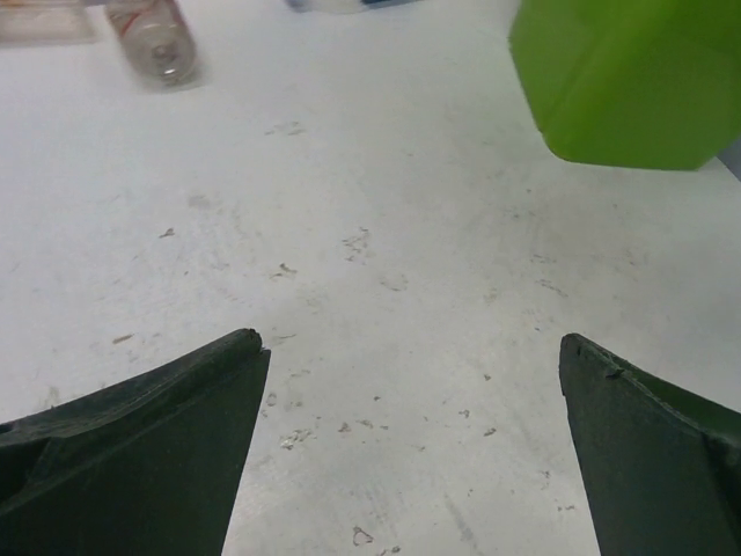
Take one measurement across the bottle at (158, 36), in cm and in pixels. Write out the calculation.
Physical size ~ 5.6 cm
Edges: (125, 52), (185, 24)
Apparent size = sqrt((185 - 125)**2 + (52 - 24)**2) = 66 px
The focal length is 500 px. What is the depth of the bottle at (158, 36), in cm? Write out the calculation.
Depth = focal length * physical size / apparent size = 500 * 5.6 / 66 = 42.4 cm
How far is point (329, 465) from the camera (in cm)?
34.7
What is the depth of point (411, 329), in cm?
41.5
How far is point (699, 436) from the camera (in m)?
0.074
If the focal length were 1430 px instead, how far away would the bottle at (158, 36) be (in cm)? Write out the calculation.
Depth = focal length * physical size / apparent size = 1430 * 5.6 / 66 = 121.3 cm
